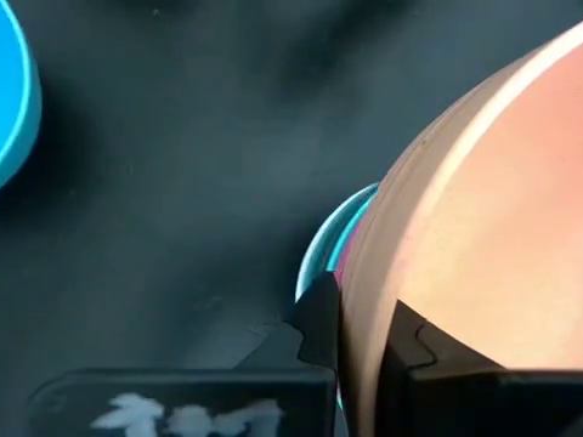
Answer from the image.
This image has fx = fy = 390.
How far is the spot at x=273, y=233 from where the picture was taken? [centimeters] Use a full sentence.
The camera is separated from the spot at x=273, y=233 by 29 cm.
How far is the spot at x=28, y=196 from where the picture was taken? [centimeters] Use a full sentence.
The camera is separated from the spot at x=28, y=196 by 26 cm.
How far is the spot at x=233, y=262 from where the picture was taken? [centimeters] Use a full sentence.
The camera is separated from the spot at x=233, y=262 by 28 cm.
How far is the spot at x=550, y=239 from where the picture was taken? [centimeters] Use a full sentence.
The camera is separated from the spot at x=550, y=239 by 13 cm.
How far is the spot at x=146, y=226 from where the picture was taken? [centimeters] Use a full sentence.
The camera is separated from the spot at x=146, y=226 by 27 cm.
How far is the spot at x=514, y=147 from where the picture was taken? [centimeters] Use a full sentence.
The camera is separated from the spot at x=514, y=147 by 11 cm.
